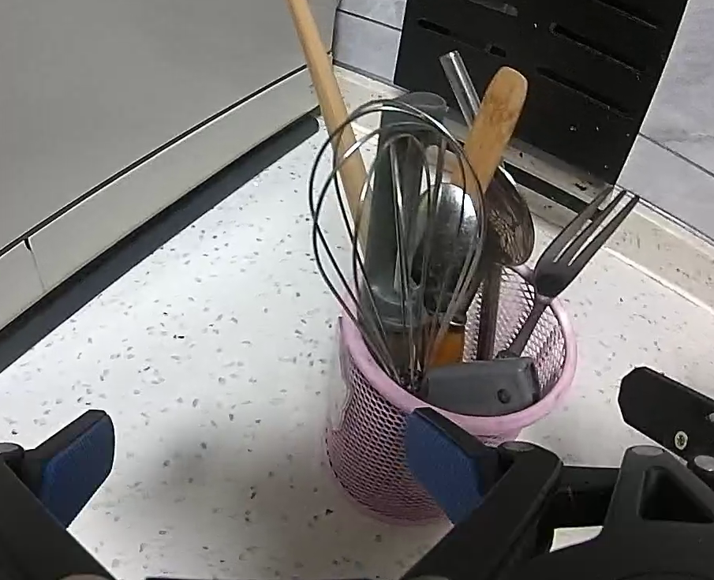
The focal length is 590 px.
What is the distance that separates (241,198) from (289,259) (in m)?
0.064

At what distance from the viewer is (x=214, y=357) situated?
295 millimetres

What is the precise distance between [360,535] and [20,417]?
173mm

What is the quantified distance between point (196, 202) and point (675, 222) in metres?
0.335

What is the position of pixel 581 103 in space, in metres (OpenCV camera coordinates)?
(0.135, -0.106, 0.315)

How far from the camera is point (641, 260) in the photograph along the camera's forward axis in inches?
15.56

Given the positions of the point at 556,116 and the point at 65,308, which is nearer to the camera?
the point at 65,308

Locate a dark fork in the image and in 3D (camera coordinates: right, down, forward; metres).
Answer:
(573,257), at (0.080, -0.011, 0.206)

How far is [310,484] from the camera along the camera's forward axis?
257 millimetres

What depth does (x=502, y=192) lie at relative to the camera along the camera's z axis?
19.1cm

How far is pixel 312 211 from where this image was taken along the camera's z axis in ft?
1.256

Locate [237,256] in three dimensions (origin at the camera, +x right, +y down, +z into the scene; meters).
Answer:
(-0.071, -0.020, 0.345)

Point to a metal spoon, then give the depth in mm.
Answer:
[454,218], 182 mm

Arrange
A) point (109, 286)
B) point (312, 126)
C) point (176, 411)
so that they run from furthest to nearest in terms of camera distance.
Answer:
point (312, 126)
point (109, 286)
point (176, 411)

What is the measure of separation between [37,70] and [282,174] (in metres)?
0.217

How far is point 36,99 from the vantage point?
0.212 meters

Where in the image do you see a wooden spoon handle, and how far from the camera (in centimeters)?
(494,123), 17.4 centimeters

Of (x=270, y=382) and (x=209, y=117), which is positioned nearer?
(x=270, y=382)

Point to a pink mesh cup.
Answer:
(383,447)

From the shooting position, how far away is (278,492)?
0.826ft

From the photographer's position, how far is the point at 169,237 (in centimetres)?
34.5

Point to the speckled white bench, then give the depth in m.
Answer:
[210,352], 0.297 m

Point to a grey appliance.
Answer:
(5, 52)
